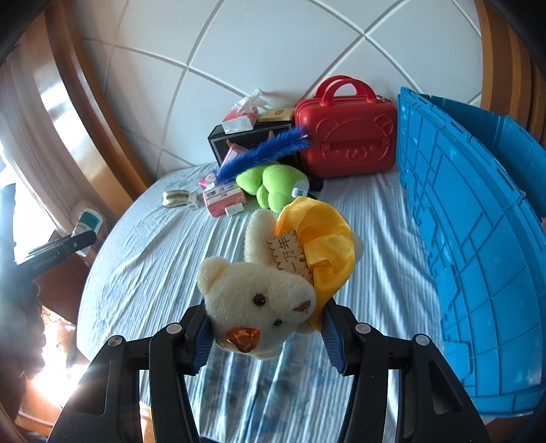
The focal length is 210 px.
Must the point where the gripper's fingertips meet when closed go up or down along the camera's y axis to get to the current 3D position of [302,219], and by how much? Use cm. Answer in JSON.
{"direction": "up", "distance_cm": 4.4}

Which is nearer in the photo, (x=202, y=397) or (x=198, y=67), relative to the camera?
(x=202, y=397)

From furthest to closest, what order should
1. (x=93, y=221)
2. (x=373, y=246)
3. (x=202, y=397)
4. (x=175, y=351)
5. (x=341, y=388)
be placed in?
(x=373, y=246) > (x=202, y=397) > (x=341, y=388) > (x=93, y=221) > (x=175, y=351)

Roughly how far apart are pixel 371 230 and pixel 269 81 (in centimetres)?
56.1

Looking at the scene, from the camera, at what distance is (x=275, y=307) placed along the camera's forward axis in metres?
0.091

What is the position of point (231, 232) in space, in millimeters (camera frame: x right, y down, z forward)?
(-101, -2, 570)

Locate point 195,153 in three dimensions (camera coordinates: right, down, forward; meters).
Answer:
(-0.327, -0.354, 0.855)

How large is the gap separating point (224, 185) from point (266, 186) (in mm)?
150

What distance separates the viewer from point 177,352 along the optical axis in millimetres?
68

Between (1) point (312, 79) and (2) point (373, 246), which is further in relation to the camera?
(1) point (312, 79)

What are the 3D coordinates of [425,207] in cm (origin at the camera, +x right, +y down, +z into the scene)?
(28.7, -4.7, 30.8)

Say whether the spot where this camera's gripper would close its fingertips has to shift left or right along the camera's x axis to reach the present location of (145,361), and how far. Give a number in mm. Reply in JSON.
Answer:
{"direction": "left", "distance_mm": 51}

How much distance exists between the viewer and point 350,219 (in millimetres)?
508

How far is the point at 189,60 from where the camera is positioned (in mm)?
516

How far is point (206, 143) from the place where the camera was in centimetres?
80.8

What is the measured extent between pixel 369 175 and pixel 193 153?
72.8 centimetres

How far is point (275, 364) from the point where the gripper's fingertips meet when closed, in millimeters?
288

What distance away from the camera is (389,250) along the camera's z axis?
1.391ft

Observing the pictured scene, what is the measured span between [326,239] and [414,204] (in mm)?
383

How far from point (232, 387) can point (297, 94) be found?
0.815 metres

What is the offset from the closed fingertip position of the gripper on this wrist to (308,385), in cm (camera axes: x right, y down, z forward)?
(6.8, 23.1, 16.5)

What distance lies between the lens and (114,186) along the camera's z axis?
0.892m

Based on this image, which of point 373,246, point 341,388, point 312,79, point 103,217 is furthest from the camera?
point 103,217

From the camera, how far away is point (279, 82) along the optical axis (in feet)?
1.851

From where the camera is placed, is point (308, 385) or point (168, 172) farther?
point (168, 172)

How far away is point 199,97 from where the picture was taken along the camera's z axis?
640mm

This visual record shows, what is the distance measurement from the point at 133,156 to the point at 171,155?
0.202 metres
